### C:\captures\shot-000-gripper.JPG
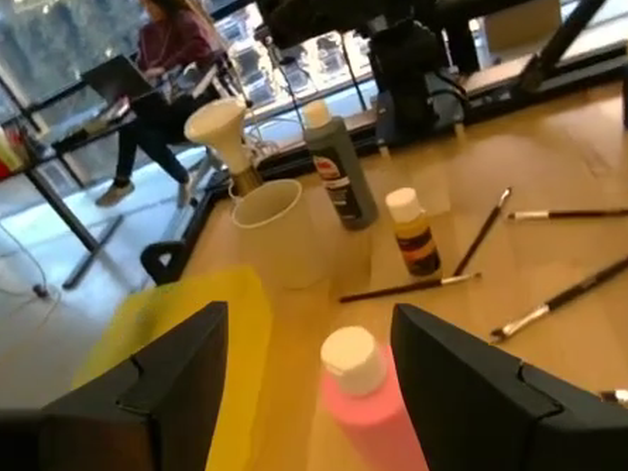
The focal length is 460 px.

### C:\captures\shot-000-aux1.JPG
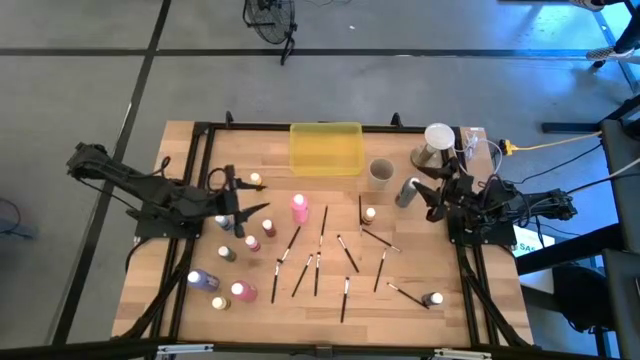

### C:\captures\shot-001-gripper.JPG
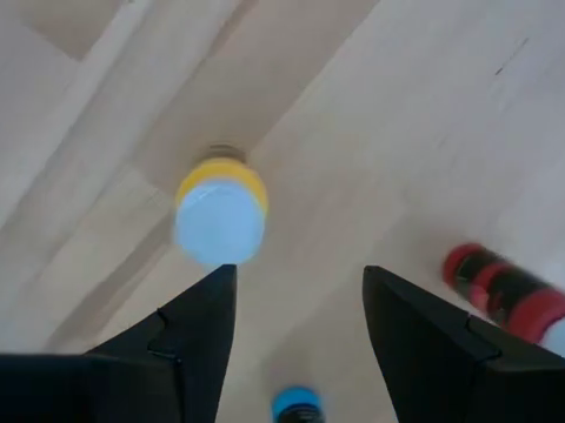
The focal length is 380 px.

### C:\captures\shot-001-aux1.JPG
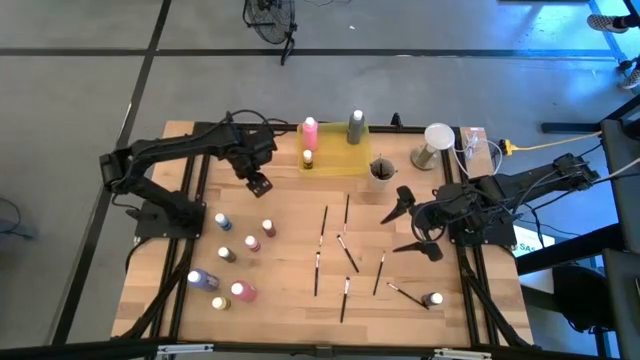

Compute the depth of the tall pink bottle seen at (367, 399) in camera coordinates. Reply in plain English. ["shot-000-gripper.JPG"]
The depth of the tall pink bottle seen at (367, 399) is 8.9 in.
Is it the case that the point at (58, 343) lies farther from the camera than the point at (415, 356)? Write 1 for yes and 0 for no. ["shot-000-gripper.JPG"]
1
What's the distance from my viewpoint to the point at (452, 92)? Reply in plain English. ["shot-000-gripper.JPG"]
The image puts the point at (452, 92) at a depth of 26.0 in.
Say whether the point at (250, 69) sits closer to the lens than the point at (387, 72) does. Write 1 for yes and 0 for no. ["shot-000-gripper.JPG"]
0
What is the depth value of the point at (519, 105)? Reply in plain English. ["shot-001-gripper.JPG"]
Along the camera's viewing axis, the point at (519, 105) is 8.7 in out.
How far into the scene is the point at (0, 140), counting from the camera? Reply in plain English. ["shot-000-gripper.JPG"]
The estimated depth of the point at (0, 140) from the camera is 85.9 in.
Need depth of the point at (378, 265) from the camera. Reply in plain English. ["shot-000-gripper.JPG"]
The depth of the point at (378, 265) is 20.4 in.
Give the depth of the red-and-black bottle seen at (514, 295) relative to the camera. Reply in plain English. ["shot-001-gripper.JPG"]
The distance from the camera to the red-and-black bottle seen at (514, 295) is 7.4 in.
